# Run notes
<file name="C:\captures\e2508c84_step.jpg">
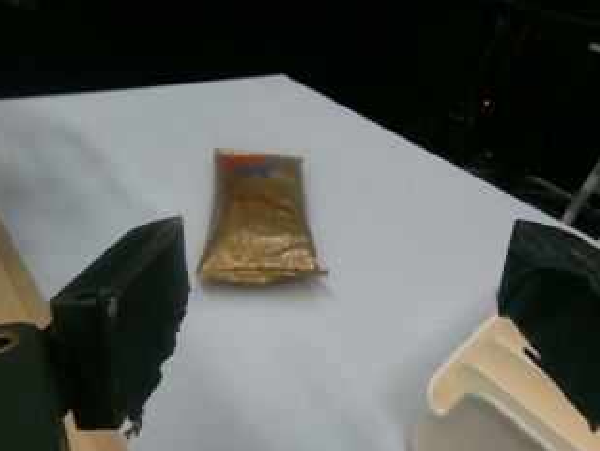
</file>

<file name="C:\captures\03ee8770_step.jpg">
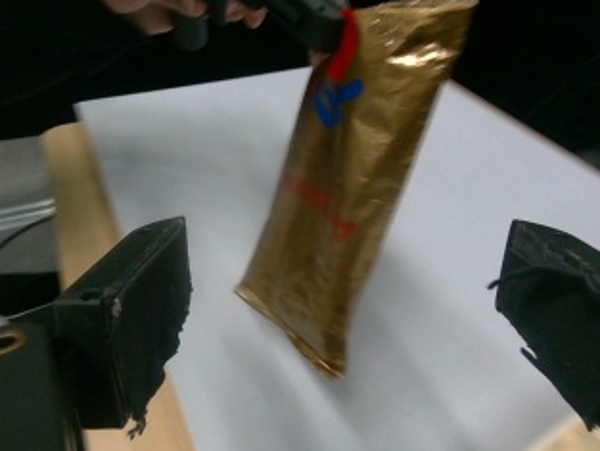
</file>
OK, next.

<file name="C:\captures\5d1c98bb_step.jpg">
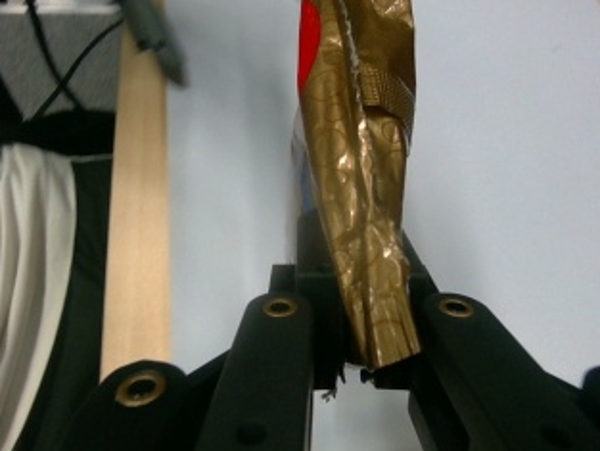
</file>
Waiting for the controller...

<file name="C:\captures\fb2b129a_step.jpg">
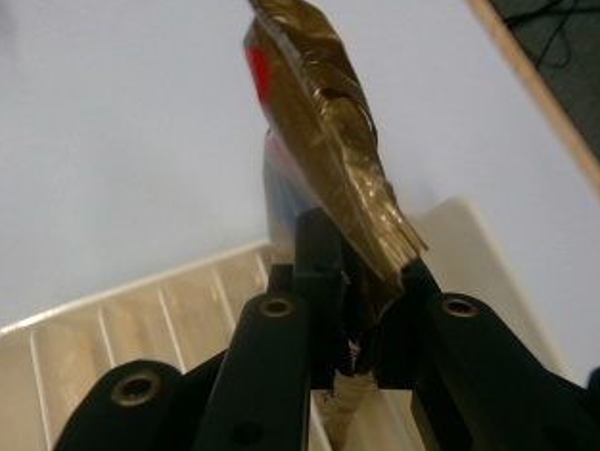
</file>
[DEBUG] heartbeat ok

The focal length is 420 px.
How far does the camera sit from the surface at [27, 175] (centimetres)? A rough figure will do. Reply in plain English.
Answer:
Looks like 26 centimeters.
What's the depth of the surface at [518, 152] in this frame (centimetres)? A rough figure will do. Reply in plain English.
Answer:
I'd say 31 centimeters.
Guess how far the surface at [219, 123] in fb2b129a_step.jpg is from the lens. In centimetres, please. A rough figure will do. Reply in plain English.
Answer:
It's roughly 29 centimeters from the lens.
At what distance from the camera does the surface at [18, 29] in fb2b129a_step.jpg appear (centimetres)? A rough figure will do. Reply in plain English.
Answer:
30 centimeters from the camera.
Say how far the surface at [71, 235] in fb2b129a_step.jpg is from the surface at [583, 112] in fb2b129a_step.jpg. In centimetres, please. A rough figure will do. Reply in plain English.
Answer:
My estimate is 140 centimeters.
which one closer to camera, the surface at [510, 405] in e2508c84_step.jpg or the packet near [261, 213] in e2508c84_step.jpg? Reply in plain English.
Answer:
the surface at [510, 405] in e2508c84_step.jpg
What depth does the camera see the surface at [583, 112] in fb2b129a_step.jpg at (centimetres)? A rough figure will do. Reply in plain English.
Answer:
It's about 121 centimeters away.
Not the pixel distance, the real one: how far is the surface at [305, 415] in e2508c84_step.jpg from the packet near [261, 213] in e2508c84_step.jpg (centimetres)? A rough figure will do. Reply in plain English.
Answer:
I'd say 16 centimeters.
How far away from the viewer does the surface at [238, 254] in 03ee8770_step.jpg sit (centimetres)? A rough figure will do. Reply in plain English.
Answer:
Estimated at 35 centimeters.
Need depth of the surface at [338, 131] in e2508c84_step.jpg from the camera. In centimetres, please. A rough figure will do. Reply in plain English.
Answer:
Close to 59 centimeters.
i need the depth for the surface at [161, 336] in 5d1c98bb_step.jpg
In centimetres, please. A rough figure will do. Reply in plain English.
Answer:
Roughly 34 centimeters.
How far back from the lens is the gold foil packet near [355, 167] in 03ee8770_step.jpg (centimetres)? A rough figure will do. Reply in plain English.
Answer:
About 18 centimeters.
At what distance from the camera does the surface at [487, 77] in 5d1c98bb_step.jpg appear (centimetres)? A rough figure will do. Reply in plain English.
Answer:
I'd say 43 centimeters.
